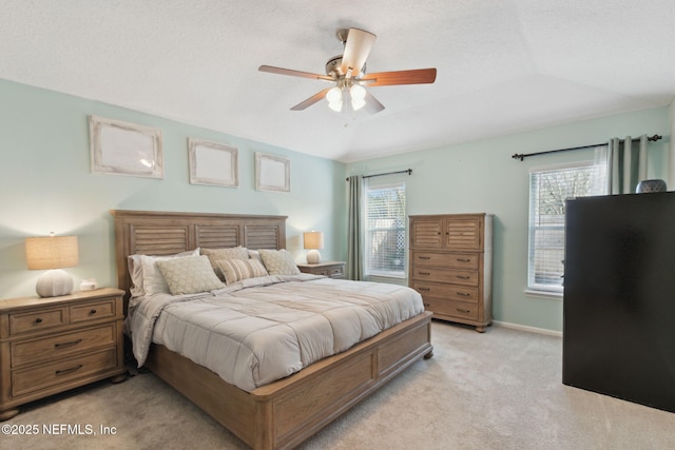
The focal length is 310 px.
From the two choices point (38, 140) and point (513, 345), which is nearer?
point (38, 140)

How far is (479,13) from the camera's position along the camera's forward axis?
2.34 metres

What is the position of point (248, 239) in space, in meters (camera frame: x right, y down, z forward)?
(-1.24, 0.20, 4.28)

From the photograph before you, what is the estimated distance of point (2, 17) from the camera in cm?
217

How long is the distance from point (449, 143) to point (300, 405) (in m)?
4.09

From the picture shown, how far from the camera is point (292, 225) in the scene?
16.5ft

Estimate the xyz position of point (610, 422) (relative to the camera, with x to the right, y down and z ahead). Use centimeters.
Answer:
(187, 135, 212)

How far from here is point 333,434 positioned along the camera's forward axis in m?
2.02

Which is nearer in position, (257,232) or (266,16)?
(266,16)

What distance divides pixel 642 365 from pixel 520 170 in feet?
8.15

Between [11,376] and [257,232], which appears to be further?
[257,232]

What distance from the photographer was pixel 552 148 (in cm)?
382

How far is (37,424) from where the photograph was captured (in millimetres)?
2158

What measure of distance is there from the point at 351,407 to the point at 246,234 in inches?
107

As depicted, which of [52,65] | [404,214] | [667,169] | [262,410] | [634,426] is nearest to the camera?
[262,410]

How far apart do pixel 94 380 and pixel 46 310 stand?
27.8 inches

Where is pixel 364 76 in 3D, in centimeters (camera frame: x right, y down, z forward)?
(21, -115, 239)

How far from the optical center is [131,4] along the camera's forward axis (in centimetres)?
221

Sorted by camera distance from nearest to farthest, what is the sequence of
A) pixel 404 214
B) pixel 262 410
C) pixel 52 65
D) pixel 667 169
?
pixel 262 410 < pixel 52 65 < pixel 667 169 < pixel 404 214

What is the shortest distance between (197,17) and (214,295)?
2318 mm

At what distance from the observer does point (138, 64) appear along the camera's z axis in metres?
2.81

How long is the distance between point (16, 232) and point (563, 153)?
5.71m

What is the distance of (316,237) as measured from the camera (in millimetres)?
4848
